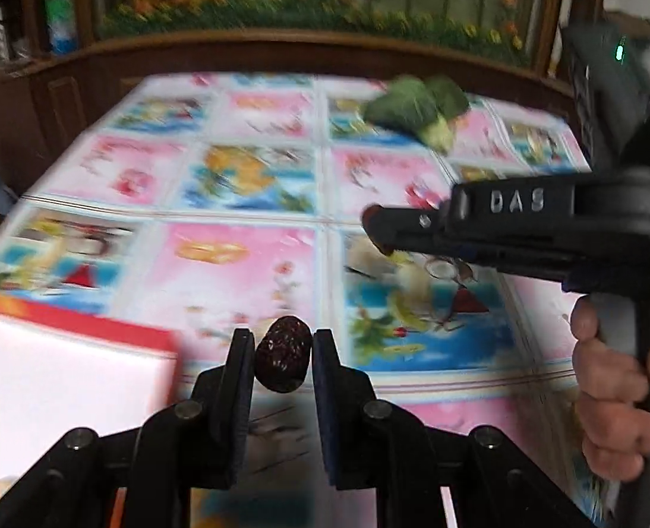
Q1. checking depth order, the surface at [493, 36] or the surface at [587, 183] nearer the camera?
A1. the surface at [587, 183]

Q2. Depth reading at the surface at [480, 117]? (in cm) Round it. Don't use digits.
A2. fifty-two centimetres

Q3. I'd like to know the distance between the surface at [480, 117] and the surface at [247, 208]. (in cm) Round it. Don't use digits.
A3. forty-three centimetres

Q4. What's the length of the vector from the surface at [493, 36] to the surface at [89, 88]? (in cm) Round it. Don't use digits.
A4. one hundred sixty centimetres

